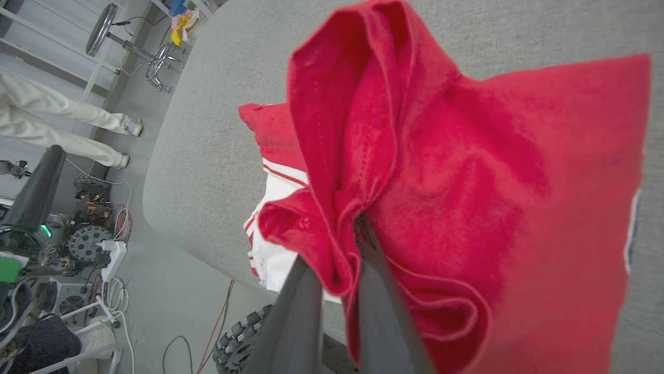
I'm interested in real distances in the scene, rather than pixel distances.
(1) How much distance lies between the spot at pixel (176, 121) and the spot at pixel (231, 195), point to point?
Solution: 26.5 cm
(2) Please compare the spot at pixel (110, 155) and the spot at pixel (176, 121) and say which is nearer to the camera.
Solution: the spot at pixel (176, 121)
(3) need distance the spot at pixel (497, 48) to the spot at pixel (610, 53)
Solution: 6.0 cm
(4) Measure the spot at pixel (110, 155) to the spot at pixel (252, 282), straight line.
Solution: 253.6 cm
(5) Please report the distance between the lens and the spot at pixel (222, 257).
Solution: 31.6 cm
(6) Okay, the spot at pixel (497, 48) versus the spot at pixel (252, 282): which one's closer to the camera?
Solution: the spot at pixel (497, 48)
